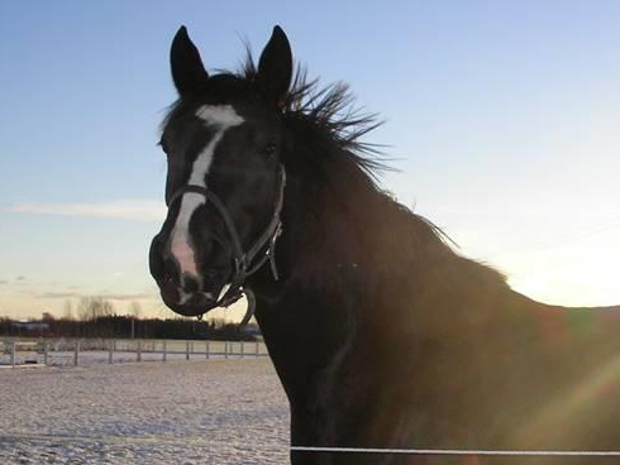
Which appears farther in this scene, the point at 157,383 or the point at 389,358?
the point at 157,383

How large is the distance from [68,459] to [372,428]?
8318 mm

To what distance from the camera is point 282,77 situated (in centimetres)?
284

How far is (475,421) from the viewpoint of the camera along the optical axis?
102 inches

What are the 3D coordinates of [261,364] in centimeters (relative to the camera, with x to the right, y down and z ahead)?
(-275, 744, 4340)

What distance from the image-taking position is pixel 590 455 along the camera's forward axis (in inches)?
104

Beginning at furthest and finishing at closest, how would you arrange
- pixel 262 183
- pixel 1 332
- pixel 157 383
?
1. pixel 1 332
2. pixel 157 383
3. pixel 262 183

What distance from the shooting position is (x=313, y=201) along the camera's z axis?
2.82m

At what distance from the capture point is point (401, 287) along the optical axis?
2818mm

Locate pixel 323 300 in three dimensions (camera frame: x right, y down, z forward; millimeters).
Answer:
(47, 241, 2765)

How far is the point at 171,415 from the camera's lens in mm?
15304

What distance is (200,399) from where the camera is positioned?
1889 centimetres

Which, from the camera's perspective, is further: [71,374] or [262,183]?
[71,374]

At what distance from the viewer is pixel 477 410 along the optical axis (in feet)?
8.58

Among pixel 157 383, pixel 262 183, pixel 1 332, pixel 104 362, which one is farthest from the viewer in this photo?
pixel 1 332

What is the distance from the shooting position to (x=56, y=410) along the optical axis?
51.6ft

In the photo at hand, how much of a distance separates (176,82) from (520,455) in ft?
5.94

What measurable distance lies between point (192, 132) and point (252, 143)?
0.68 feet

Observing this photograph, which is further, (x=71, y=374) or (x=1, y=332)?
(x=1, y=332)

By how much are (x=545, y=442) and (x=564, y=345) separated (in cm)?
38

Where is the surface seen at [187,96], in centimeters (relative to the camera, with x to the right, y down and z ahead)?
(-45, -50, 285)

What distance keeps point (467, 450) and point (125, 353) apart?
1820 inches

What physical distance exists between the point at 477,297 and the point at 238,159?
1006 mm
